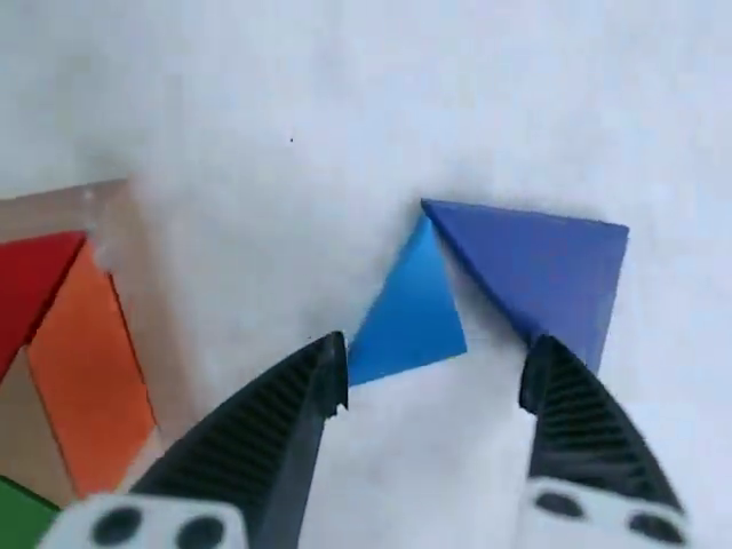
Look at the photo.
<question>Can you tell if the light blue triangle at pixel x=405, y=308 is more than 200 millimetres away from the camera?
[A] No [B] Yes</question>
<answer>[A] No</answer>
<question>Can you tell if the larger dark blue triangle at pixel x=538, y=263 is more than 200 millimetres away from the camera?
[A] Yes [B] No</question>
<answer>[B] No</answer>
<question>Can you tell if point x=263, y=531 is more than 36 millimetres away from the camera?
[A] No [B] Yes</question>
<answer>[B] Yes</answer>
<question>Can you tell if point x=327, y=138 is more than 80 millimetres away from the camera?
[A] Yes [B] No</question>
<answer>[A] Yes</answer>
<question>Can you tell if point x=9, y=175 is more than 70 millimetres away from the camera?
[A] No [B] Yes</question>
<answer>[B] Yes</answer>
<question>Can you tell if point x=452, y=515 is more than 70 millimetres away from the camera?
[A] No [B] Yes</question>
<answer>[B] Yes</answer>
